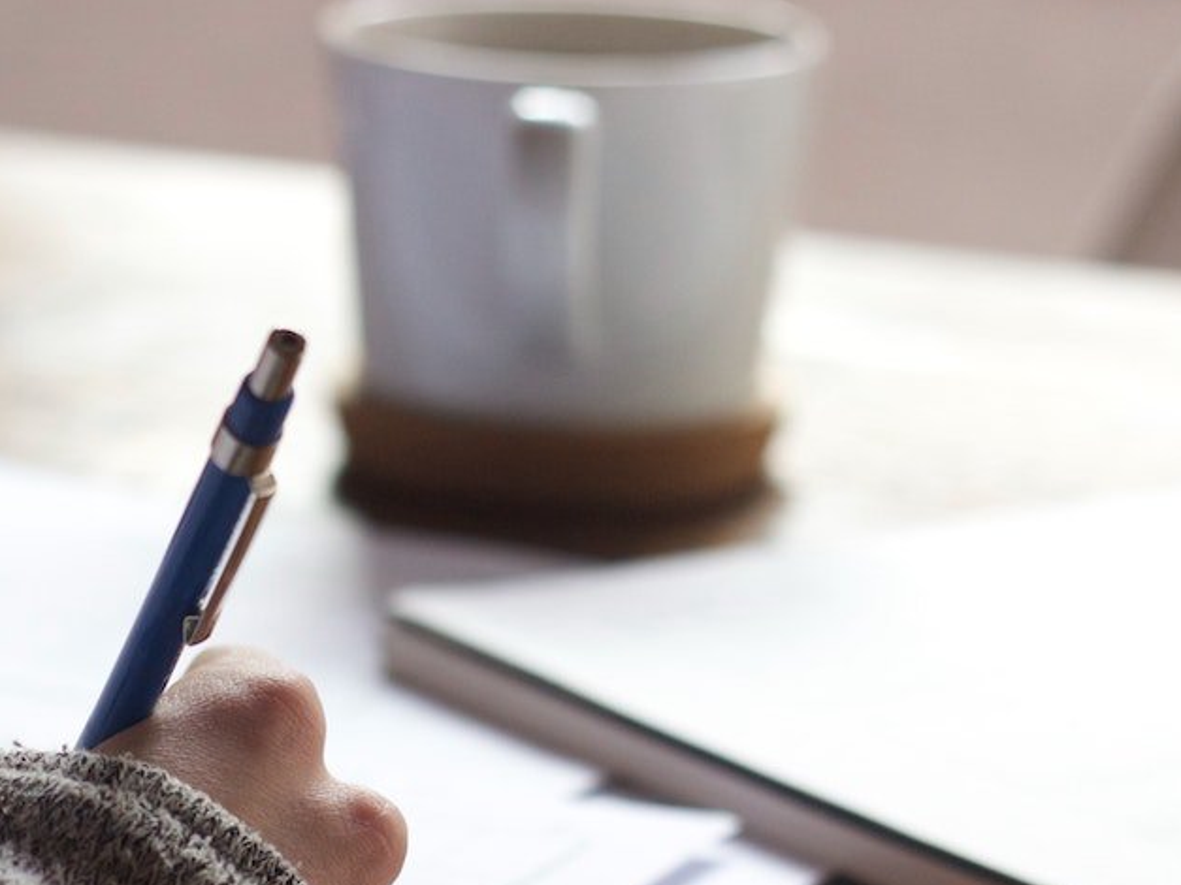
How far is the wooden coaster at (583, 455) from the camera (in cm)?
84.8
